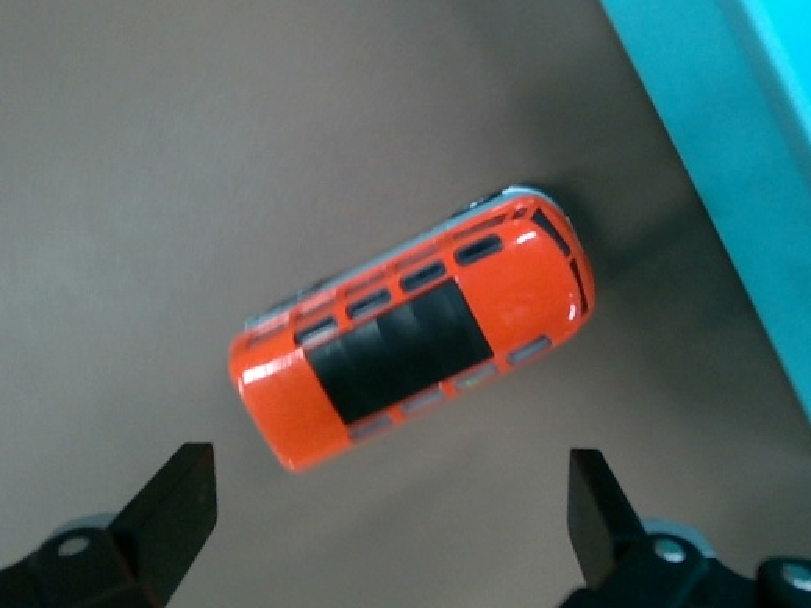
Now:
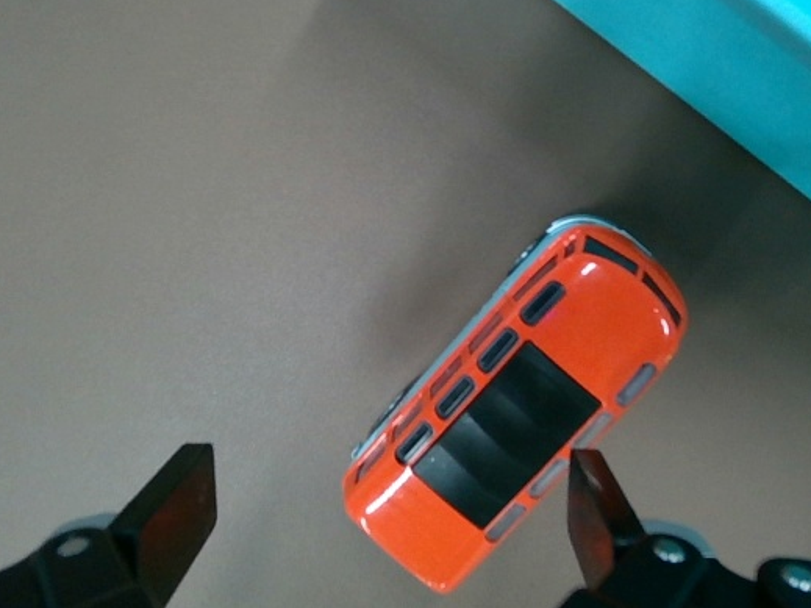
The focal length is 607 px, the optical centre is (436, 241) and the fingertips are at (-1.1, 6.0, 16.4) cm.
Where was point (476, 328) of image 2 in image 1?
[409, 250]
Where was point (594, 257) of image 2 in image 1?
[538, 228]
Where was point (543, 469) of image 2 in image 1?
[420, 392]
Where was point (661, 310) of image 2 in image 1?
[575, 296]
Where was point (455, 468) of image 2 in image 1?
[345, 365]
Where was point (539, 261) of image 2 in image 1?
[488, 214]
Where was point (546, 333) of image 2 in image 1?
[470, 277]
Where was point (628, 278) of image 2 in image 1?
[559, 258]
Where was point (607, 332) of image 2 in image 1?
[522, 296]
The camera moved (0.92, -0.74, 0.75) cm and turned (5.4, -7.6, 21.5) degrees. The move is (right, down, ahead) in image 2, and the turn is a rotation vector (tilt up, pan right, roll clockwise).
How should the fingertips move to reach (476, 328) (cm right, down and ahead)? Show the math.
In image 1: (409, 250)
Lens distortion: small
With the camera's turn undone = (409, 250) rotated by (-5.4, 7.6, -21.5) degrees = (504, 301)
Parallax in x = 504 - 476 = 28 px
Pixels from centre = 504 - 436 = 68 px
Depth = (focal length · move right - pixels from centre · move ahead) / parallax = (607 · 0.92 - 68 · 0.75) / 28 = (558.44 - 51) / 28 = 507.44 / 28 = 18.1 cm
Right of the camera = (x - centre x) · depth / focal length = (476 - 436) · 18.1 / 607 = 1.2 cm
Down from the camera = (y - centre y) · depth / focal length = (328 - 241) · 18.1 / 607 = 2.6 cm
Offset = (right, down, depth) - fingertips = (1.2, 2.6, 18.1) - (-1.1, 6.0, 16.4) = (2.3, -3.4, 1.7) cm
Is that point where the fingertips would close? no
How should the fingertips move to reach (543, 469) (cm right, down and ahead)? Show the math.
In image 1: (420, 392)
Lens distortion: small
With the camera's turn undone = (420, 392) rotated by (-5.4, 7.6, -21.5) degrees = (569, 435)
Parallax in y = 435 - 469 = -34 px
Pixels from centre = 435 - 241 = 194 px
Depth = (focal length · move down - pixels from centre · move ahead) / parallax = (607 · (-0.74) - 194 · 0.75) / (-34) = (-449.18 - 145.5) / (-34) = -594.68 / (-34) = 17.5 cm
Right of the camera = (x - centre x) · depth / focal length = (543 - 436) · 17.5 / 607 = 3.1 cm
Down from the camera = (y - centre y) · depth / focal length = (469 - 241) · 17.5 / 607 = 6.6 cm
Offset = (right, down, depth) - fingertips = (3.1, 6.6, 17.5) - (-1.1, 6.0, 16.4) = (4.2, 0.6, 1.1) cm
Is that point where the fingertips would close? maybe
